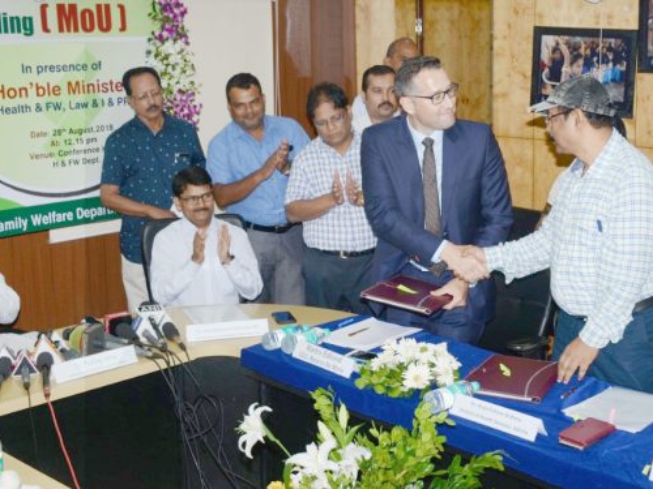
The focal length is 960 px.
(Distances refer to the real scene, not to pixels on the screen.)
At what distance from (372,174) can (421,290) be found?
21.8 inches

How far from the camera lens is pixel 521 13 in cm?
574

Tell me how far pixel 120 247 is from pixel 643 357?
323cm

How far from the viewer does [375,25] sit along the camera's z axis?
263 inches

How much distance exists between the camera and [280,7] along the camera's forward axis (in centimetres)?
647

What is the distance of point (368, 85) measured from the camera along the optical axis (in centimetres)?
513

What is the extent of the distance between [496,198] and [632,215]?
38.5 inches

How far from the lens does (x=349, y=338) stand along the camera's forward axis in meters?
3.51

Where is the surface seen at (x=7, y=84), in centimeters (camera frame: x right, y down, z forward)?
(-172, -87, 529)

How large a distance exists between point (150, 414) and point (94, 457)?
0.26 m

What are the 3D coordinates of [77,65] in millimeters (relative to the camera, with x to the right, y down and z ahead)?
(-1412, -1018, 5548)

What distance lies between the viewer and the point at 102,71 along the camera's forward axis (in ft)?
18.5

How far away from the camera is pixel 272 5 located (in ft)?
21.2

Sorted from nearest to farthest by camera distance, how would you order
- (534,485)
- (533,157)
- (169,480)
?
(534,485) → (169,480) → (533,157)

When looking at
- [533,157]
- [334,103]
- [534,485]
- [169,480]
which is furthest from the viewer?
[533,157]

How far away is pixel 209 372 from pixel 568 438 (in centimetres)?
158

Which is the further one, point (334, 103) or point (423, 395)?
point (334, 103)

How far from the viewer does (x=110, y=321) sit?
3.72 meters

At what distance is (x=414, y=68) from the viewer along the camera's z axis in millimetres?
3655

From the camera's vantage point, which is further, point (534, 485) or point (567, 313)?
point (567, 313)

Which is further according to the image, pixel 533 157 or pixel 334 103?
pixel 533 157

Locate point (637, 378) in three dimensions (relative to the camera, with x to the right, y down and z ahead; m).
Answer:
(1.03, 0.45, 3.13)

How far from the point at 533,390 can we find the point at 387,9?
429cm
